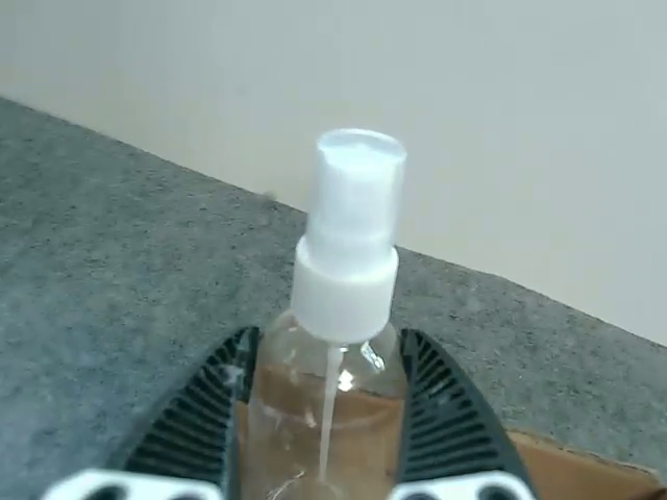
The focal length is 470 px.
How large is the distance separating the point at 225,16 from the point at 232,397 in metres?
0.268

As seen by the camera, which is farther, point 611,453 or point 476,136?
point 476,136

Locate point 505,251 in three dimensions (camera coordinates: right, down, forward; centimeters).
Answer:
(10.0, 0.1, 29.3)

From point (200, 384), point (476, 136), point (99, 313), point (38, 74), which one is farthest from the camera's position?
point (38, 74)

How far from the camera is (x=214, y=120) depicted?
0.336m

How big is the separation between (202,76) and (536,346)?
0.896 feet

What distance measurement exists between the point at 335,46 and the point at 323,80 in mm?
21

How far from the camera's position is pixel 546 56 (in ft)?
0.767

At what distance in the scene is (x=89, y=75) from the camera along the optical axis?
1.195 ft

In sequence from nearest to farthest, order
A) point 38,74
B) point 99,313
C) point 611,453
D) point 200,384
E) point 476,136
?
point 200,384 → point 611,453 → point 99,313 → point 476,136 → point 38,74

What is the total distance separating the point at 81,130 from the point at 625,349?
42.2cm

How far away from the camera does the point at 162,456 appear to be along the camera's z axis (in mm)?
80

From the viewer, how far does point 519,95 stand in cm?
24.7

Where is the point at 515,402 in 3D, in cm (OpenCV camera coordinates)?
(8.2, 7.3, 22.7)

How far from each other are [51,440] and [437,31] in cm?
25.6

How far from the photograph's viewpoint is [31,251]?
26.1 cm

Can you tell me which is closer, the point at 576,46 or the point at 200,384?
the point at 200,384

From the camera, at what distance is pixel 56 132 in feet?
1.232

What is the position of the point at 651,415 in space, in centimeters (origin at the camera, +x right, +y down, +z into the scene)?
(15.3, 8.2, 23.4)

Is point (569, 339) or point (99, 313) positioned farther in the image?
point (569, 339)

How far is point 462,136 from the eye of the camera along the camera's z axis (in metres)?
0.270

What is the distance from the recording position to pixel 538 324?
10.79 inches

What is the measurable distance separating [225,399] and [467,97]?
0.715ft
